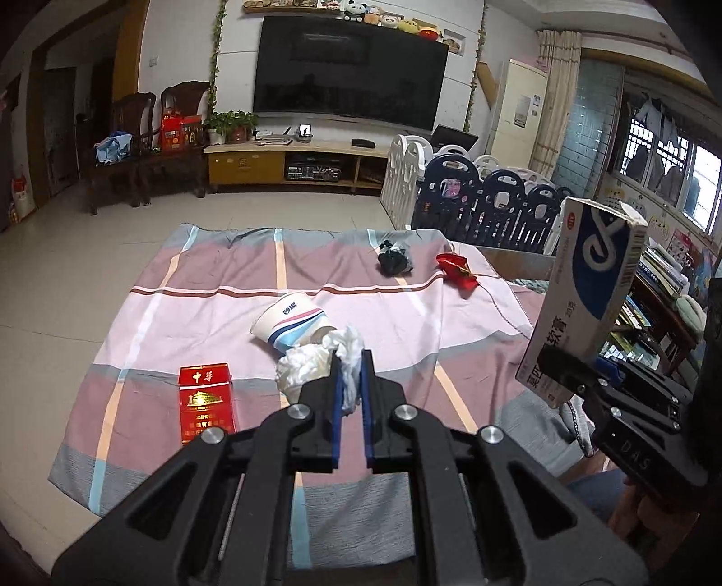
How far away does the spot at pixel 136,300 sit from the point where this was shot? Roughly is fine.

0.3 metres

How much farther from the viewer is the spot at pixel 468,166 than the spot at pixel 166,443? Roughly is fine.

1.1 metres

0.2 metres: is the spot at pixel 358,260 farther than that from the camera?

yes

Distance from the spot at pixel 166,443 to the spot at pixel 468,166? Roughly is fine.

1.6 metres

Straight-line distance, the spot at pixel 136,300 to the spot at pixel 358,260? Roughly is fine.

0.4 metres

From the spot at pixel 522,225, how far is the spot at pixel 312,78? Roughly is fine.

2.0 metres

